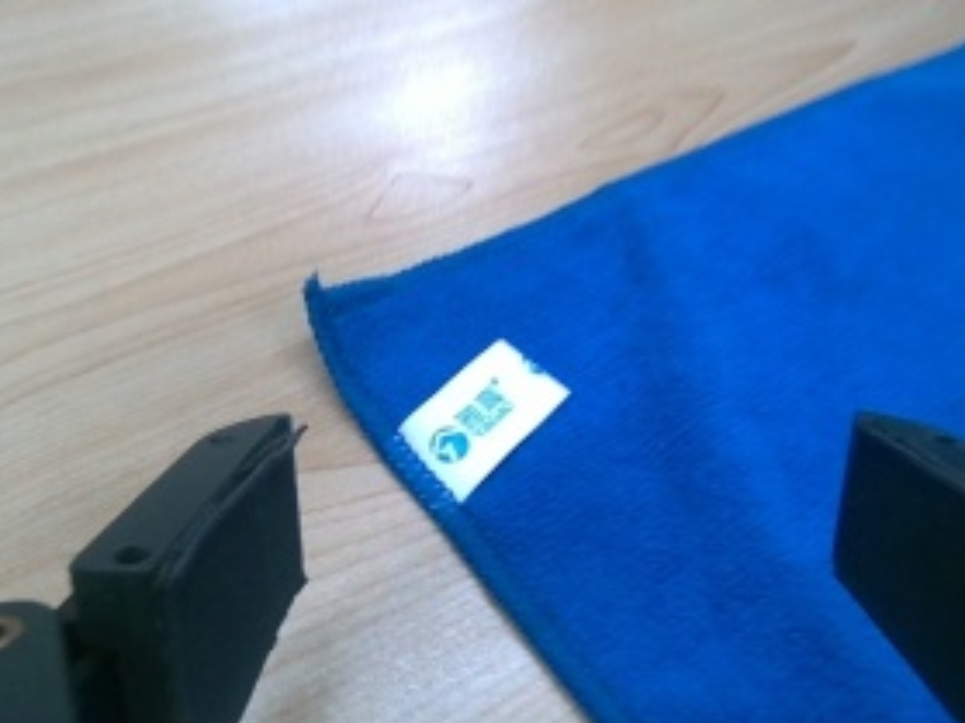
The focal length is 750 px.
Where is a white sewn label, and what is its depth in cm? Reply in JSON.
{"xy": [499, 396], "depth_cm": 16.4}
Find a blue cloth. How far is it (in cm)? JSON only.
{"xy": [928, 254], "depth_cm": 20.9}
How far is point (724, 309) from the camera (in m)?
0.186
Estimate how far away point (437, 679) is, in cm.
13.1
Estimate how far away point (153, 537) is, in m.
0.067
